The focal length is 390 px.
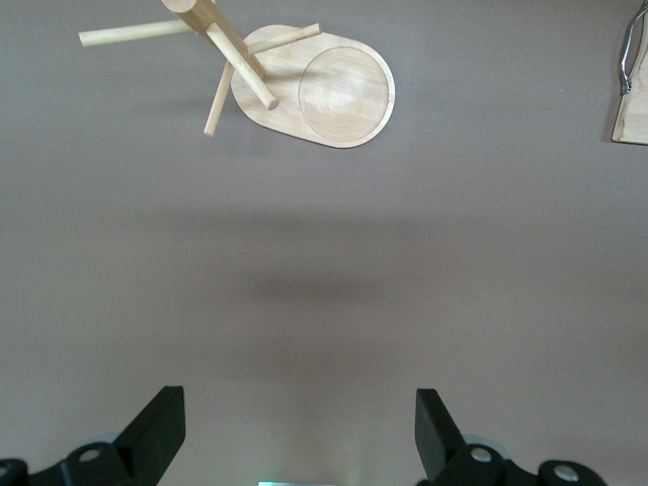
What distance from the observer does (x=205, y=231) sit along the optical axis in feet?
1.85

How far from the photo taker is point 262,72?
0.50 meters

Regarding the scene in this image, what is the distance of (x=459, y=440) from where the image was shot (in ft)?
0.38

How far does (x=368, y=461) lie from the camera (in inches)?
26.56

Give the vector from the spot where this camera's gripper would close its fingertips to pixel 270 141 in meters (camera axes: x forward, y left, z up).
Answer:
(0.368, 0.066, 0.206)

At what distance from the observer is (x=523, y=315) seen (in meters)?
0.61

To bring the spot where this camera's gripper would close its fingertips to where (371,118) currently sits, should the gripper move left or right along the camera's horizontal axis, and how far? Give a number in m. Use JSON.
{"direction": "right", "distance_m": 0.068}

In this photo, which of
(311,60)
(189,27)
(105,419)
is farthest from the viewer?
(105,419)

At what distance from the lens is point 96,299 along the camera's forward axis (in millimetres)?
589

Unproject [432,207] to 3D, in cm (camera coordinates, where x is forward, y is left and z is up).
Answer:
(55.9, -15.1, 5.7)

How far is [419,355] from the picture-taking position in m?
0.62

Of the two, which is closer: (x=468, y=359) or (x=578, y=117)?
(x=578, y=117)

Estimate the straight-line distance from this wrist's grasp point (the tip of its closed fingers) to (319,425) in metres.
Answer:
0.54

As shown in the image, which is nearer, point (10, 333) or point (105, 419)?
point (10, 333)

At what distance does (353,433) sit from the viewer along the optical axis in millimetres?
660

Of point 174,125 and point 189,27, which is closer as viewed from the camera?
point 189,27

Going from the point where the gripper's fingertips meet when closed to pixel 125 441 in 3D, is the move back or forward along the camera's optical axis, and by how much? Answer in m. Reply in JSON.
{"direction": "back", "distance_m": 0.050}

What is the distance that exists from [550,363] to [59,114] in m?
0.81

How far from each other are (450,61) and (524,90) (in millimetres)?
110

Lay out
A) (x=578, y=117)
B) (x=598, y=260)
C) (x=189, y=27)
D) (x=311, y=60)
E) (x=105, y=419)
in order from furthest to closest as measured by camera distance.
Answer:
(x=105, y=419) > (x=598, y=260) > (x=578, y=117) > (x=311, y=60) > (x=189, y=27)

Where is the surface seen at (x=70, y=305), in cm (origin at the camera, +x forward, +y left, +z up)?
(59.0, 39.0, -8.8)

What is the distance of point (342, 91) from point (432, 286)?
1.005 feet

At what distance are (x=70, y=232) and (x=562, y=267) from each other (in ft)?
2.38

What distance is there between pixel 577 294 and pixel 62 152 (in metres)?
0.78

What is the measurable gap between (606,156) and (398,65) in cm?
32.0

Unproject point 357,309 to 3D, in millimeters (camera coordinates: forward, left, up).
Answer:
(599, -47, -94)

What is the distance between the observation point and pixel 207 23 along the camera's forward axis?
0.884 ft
